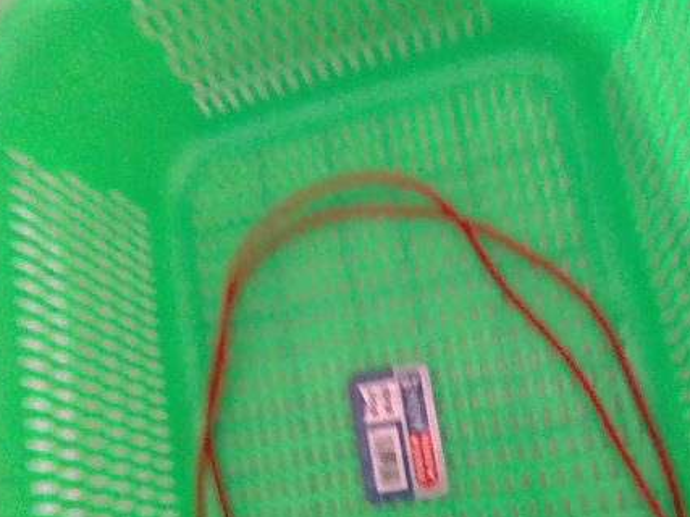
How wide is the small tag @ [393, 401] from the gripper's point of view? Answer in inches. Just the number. 1.3
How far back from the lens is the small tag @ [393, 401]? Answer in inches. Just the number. 10.5
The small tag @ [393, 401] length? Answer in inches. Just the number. 2.1
